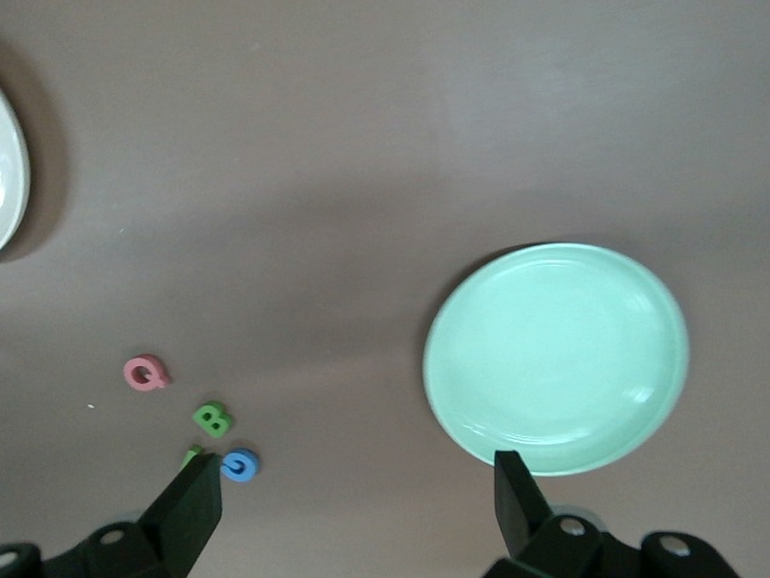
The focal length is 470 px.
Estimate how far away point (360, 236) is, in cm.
37.1
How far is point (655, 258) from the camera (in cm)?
35.8
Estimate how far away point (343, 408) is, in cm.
41.6
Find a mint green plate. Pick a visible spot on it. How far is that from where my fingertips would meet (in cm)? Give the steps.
Where the fingertips would meet: pixel (357, 460), depth ≈ 16.4 cm
Mint green plate: pixel (557, 348), depth ≈ 38.1 cm
Ahead = object depth - fingertip depth = 38.1 - 16.4 = 21.7 cm
Right of the fingertips ≈ 15.0 cm
Down from the fingertips ≈ -1.2 cm
Total distance = √(ahead² + right² + down²) = √(21.7² + 15.0² + (-1.2)²) = 26.4 cm
